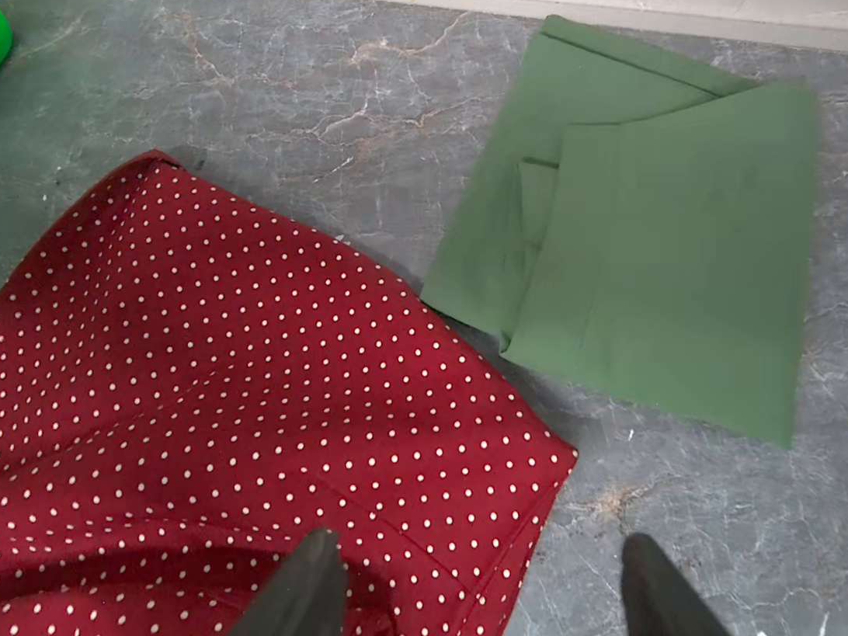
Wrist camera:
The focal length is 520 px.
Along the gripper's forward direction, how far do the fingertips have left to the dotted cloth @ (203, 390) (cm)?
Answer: 19.3 centimetres
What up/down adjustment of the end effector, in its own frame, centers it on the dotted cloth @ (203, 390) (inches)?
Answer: Down: 5.0 inches
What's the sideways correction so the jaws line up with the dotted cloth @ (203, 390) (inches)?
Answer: Left: 7.0 inches
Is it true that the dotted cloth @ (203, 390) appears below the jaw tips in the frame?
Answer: No
